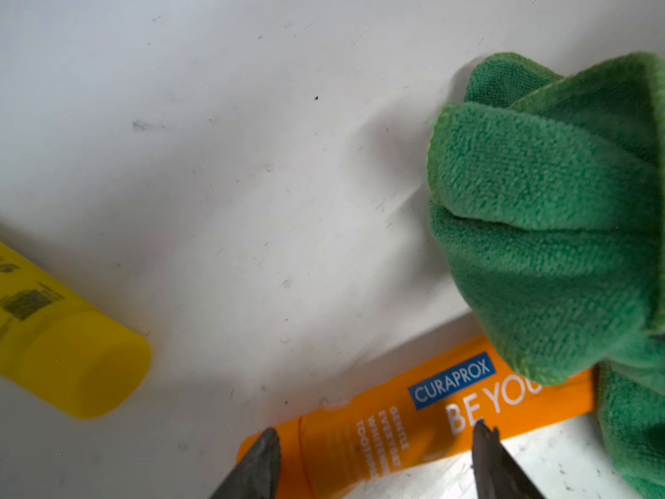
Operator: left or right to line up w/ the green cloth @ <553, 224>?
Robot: My answer: right.
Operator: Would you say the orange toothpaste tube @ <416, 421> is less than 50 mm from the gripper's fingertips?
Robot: yes
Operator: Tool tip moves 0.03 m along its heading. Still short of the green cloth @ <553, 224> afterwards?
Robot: no
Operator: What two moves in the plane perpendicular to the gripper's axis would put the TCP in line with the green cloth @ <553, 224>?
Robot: You'd move 46 mm to the right and 61 mm up.
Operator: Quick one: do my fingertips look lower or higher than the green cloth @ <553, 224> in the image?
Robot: The fingertips are lower in the image.
